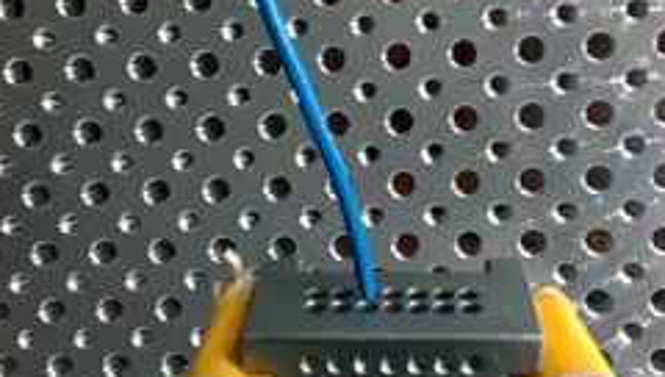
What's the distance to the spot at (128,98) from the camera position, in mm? 269 millimetres.
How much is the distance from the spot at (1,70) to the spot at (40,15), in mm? 22 millimetres.
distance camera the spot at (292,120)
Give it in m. 0.262 metres.
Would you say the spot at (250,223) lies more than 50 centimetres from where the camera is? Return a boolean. False
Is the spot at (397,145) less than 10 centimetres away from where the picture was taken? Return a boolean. False
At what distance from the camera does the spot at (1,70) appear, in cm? 27.3 centimetres.
